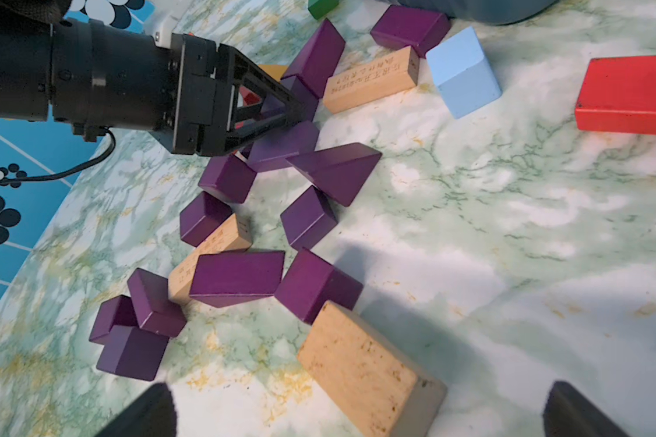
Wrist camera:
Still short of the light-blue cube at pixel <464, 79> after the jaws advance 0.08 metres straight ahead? Yes
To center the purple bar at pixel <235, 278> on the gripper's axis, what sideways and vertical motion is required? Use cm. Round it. The alignment correction needed for the purple bar at pixel <235, 278> in the gripper's frame is 8 centimetres to the left and 8 centimetres down.
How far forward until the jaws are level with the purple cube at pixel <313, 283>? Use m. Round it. The forward offset of the purple cube at pixel <313, 283> from the gripper's fingertips along the approach axis is 0.09 metres.
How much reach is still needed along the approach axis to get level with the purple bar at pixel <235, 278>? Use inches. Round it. For the fingertips to be even with the purple bar at pixel <235, 278>, the arm must advance 5 inches.
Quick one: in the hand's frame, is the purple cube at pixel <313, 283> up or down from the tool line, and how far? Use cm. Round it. For the arm to point straight at the purple cube at pixel <313, 283>, its up/down shift in the gripper's own frame is 4 centimetres down.
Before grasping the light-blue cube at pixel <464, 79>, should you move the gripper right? Yes
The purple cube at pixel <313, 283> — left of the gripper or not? Yes
